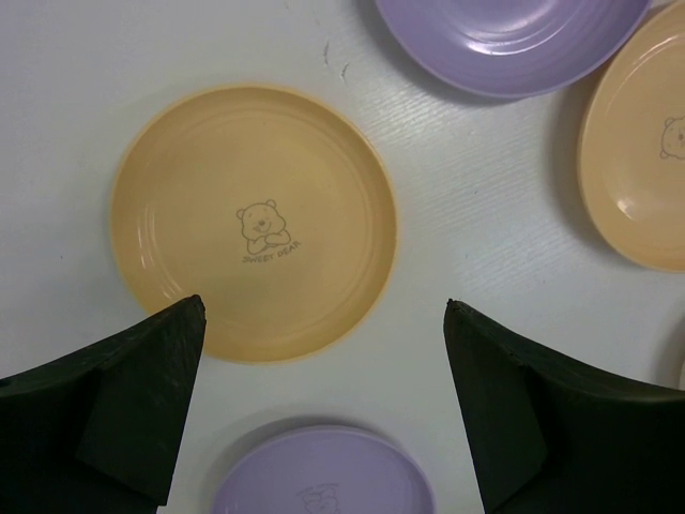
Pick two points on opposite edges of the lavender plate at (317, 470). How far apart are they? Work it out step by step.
Actual size ≈ 16.1 cm
Edge pixels: (232, 470), (419, 470)
Apparent size = 419 − 232 = 187 px
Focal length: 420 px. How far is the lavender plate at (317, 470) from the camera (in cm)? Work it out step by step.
Distance = focal length × actual size ÷ apparent size = 420 × 16.1 ÷ 187 = 36.2 cm
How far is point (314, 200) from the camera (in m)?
0.306
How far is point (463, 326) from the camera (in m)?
0.125
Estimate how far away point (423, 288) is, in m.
0.335
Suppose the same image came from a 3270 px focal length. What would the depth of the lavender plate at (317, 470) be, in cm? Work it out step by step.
Distance = focal length × actual size ÷ apparent size = 3270 × 16.1 ÷ 187 = 281.5 cm
